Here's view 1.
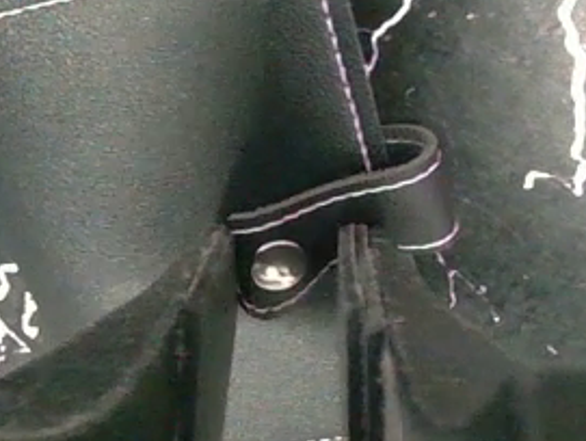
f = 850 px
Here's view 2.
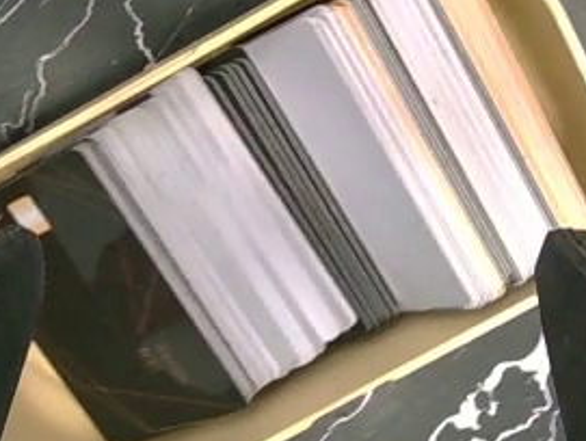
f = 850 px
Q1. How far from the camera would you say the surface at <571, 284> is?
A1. 130 millimetres.

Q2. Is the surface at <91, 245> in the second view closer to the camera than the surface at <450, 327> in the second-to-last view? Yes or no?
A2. No.

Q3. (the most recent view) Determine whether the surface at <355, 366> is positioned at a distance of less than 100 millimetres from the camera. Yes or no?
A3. No.

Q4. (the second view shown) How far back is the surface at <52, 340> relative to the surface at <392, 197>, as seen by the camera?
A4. 40 millimetres.

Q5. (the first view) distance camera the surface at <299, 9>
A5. 129 millimetres.

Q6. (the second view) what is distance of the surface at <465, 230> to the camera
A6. 209 millimetres.

